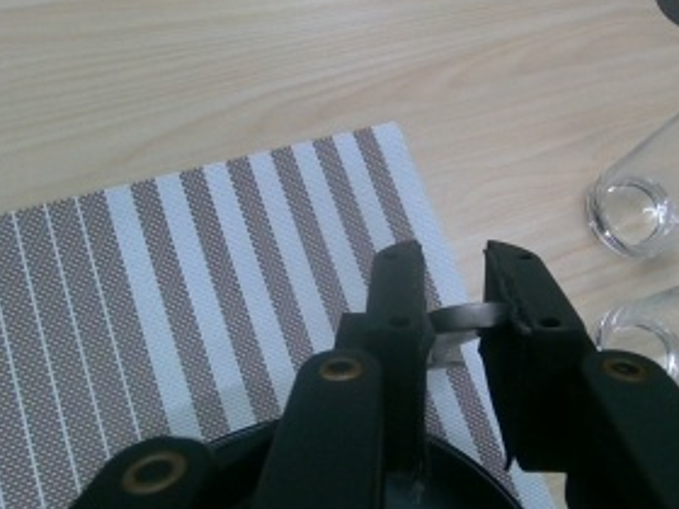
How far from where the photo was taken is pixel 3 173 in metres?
0.257

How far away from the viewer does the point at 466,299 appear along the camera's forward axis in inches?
10.46

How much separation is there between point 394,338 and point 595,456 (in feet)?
0.106

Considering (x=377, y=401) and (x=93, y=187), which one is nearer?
(x=377, y=401)

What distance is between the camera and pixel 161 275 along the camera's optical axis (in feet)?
0.826

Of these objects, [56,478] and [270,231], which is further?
[270,231]

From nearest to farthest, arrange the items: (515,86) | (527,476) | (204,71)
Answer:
(527,476) → (204,71) → (515,86)

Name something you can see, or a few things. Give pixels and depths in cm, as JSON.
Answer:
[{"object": "metal utensil", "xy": [459, 328], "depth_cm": 9.1}, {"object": "striped placemat", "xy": [132, 304], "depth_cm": 24.7}]

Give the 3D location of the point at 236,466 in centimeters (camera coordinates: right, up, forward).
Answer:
(-1.3, -2.6, 6.7)

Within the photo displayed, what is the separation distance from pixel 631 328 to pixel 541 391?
0.199 metres

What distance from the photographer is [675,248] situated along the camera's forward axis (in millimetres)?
269

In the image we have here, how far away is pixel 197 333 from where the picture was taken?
0.246 meters

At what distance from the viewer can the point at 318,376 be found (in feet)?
0.241

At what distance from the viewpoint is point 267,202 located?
0.880 feet

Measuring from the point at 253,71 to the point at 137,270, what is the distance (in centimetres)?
12.1

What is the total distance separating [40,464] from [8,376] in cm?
3.8

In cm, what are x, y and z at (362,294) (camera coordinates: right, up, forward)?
(1.2, -2.0, 26.0)

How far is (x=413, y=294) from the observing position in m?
0.092
